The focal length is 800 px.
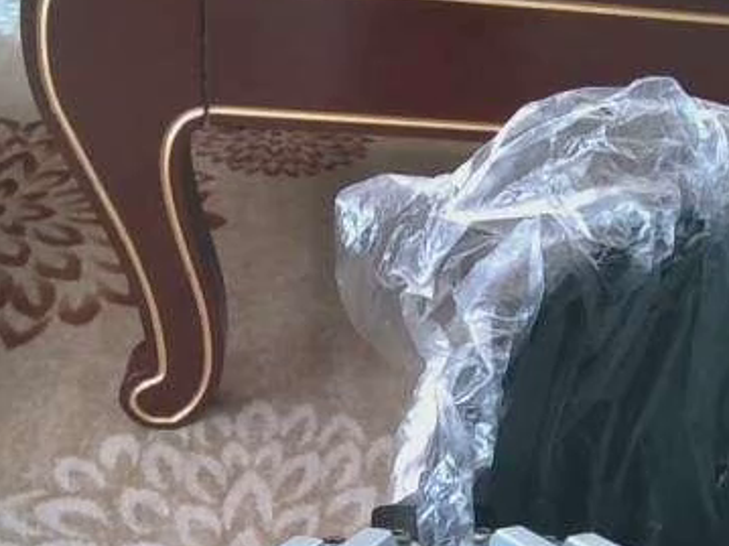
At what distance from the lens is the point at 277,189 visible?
3.554 ft

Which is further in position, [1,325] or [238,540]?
[1,325]

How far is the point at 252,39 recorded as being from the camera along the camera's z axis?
20.87 inches

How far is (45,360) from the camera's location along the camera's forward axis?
0.778m

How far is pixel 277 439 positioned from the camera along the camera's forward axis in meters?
0.716

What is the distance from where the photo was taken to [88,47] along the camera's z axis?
0.529 m

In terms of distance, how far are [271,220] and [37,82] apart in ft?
1.641

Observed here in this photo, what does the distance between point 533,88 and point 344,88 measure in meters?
0.129

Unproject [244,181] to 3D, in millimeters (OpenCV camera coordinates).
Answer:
(-161, -122, 1093)

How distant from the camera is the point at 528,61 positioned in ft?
1.786

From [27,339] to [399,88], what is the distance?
47.7cm

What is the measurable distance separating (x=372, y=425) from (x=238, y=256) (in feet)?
1.033

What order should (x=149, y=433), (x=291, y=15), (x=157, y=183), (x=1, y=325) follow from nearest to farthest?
(x=291, y=15) < (x=157, y=183) < (x=149, y=433) < (x=1, y=325)

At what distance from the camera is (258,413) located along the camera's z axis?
0.741 m

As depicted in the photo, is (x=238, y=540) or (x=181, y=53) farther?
(x=238, y=540)

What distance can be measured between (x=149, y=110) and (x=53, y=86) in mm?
62

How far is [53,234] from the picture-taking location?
967mm

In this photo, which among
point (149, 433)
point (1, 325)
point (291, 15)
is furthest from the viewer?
point (1, 325)

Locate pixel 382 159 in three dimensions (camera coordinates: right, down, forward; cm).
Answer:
(2.7, -16.6, 119.0)

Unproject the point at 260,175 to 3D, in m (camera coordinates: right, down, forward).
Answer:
(-0.141, -0.132, 1.110)

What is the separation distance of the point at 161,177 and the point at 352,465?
0.295 meters

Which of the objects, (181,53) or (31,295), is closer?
(181,53)

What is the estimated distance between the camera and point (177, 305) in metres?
0.649
